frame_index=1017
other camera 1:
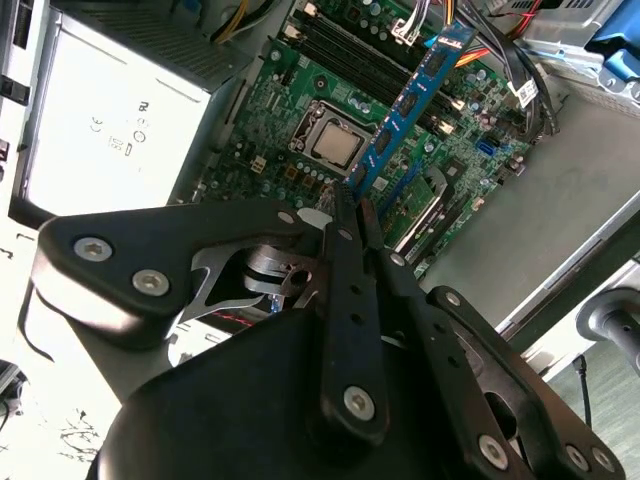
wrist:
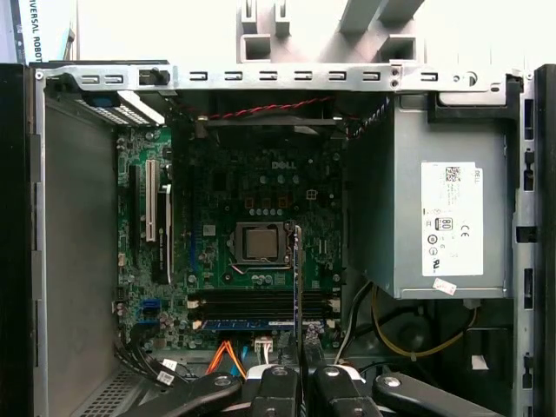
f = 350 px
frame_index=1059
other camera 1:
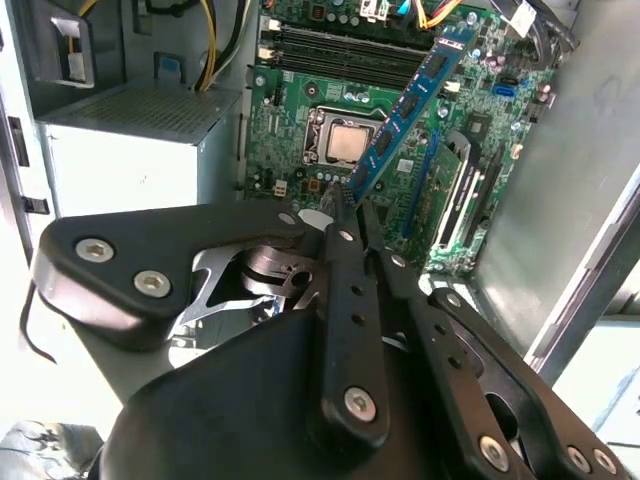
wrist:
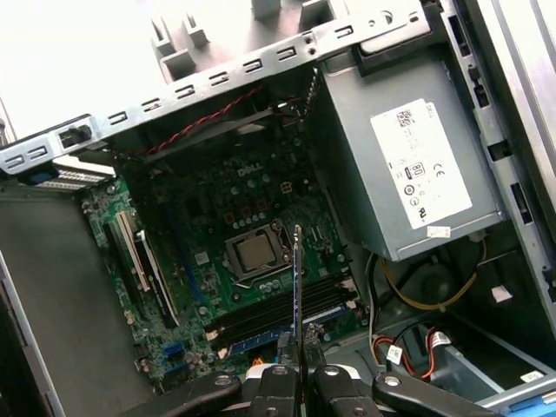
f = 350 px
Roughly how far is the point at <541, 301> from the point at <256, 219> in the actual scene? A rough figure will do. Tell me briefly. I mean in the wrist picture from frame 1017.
Estimated: 25 centimeters.
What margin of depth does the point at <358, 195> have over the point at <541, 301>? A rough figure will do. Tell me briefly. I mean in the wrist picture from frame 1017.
I'd say 12 centimeters.
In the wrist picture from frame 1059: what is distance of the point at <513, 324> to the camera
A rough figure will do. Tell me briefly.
About 27 centimeters from the camera.
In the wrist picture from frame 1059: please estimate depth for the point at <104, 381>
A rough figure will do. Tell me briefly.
I'd say 30 centimeters.
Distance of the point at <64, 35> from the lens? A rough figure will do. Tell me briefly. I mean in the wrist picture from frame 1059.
Approximately 38 centimeters.
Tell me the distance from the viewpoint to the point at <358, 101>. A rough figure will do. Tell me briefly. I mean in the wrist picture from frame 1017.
26 centimeters, roughly.
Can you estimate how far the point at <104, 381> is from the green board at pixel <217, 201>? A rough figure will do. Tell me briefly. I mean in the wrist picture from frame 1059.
They're about 20 centimeters apart.
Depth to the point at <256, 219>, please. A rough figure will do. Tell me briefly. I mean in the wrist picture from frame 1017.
Around 37 centimeters.
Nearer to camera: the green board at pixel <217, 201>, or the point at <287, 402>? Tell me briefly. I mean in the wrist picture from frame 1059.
the point at <287, 402>
